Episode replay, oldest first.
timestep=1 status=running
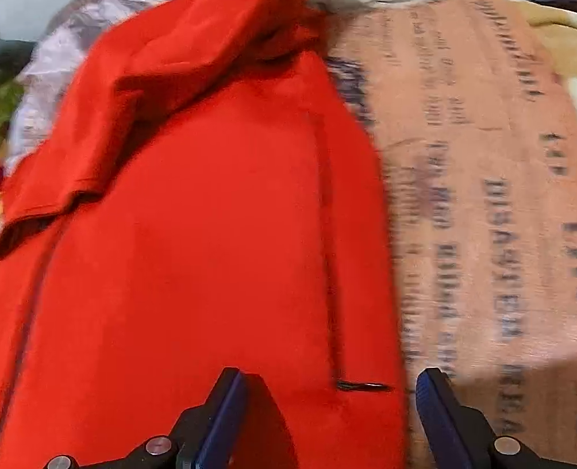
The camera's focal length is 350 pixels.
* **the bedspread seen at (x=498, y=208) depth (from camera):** 11.7 cm
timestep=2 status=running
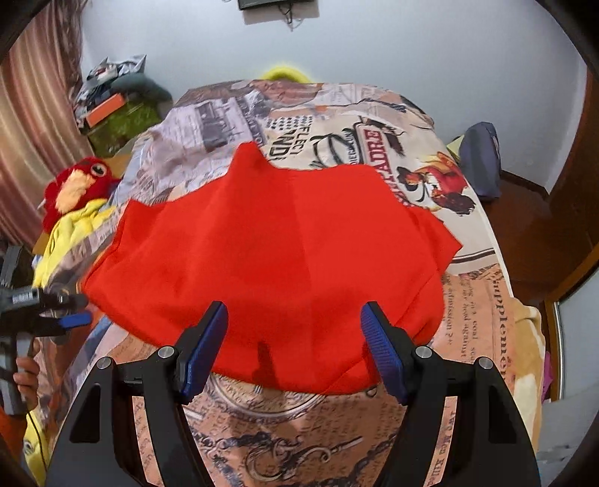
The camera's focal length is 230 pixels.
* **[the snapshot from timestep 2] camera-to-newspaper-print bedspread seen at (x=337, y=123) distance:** 40.4 cm
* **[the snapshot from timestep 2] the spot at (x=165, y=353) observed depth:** 6.9 cm
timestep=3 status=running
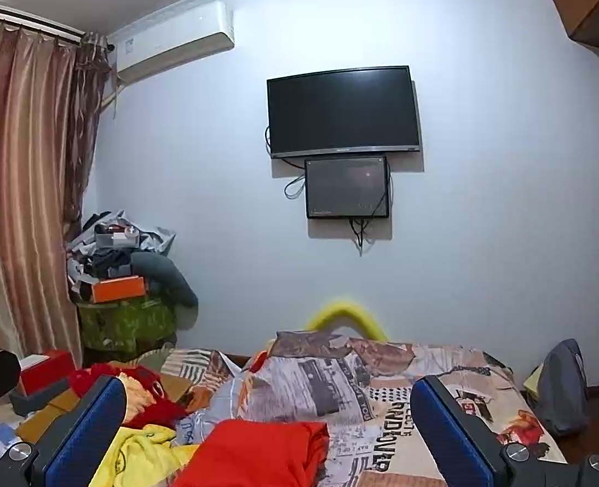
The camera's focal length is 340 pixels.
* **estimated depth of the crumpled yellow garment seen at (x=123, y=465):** 42.4 cm
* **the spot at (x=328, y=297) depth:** 166.4 cm
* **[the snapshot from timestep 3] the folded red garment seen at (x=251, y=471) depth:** 44.4 cm
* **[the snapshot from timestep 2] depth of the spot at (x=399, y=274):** 16.6 cm
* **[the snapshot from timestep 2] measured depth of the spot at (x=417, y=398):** 4.9 cm
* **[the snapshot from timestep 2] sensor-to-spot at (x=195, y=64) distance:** 101.8 cm
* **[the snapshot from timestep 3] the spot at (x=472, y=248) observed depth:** 145.6 cm
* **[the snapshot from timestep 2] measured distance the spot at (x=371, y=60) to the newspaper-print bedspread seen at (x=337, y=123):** 92.9 cm
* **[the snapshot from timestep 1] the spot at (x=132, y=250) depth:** 15.4 cm
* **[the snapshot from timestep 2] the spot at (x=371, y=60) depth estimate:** 85.8 cm
